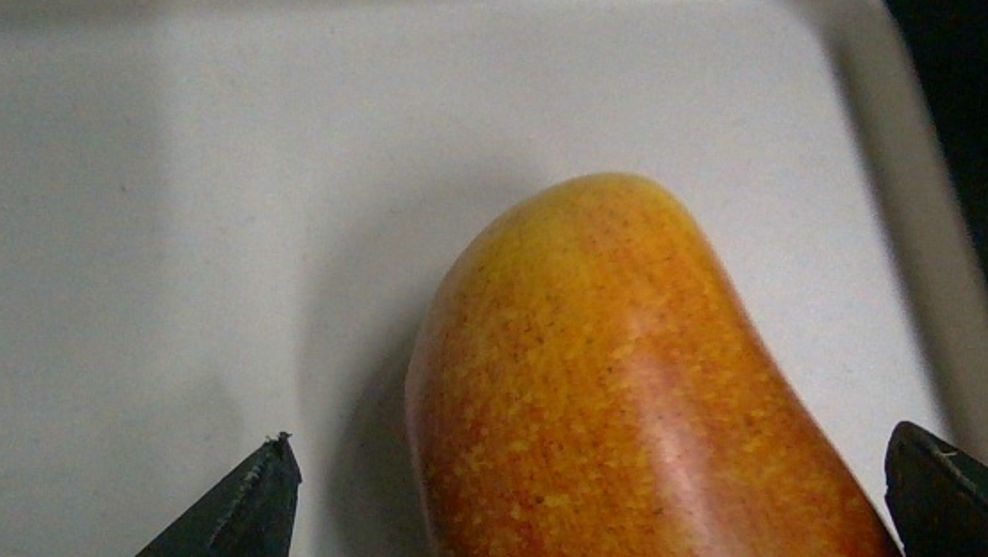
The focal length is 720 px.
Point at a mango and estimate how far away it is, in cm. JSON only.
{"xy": [650, 472], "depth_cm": 7.9}
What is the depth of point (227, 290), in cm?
13.4
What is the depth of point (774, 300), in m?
0.142
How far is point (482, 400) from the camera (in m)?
0.084
